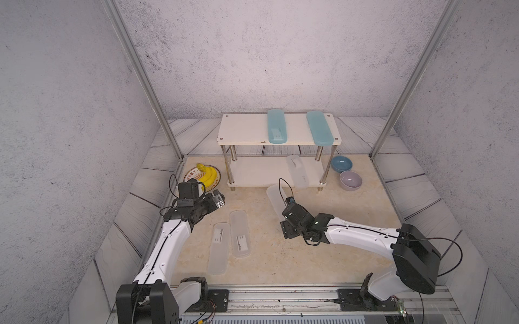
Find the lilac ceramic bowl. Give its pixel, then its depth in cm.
(349, 180), 108.1 cm
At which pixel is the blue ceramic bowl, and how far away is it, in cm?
(340, 164), 116.9 cm
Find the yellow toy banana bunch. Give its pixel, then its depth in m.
(208, 176), 1.065 m
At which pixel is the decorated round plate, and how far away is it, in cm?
(193, 172), 114.5 cm
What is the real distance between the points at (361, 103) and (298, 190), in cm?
53.9
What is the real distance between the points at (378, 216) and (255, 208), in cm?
59.4
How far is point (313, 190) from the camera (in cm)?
107.2
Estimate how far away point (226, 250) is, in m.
0.87
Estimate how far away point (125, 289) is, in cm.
39.7
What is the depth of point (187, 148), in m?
1.25
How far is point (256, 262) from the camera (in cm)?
84.3
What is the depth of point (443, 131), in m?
0.78
